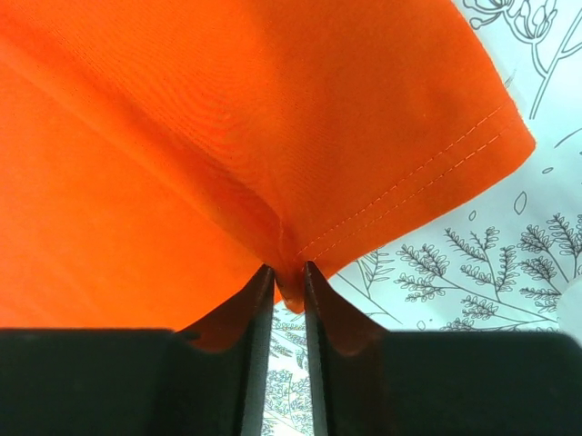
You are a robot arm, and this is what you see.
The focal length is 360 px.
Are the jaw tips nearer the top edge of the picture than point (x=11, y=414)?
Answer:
Yes
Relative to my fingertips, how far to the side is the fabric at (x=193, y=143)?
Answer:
Left 3.6 centimeters
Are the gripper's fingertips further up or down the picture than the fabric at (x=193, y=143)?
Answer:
Down
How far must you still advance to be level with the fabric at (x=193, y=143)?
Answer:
2.8 centimeters
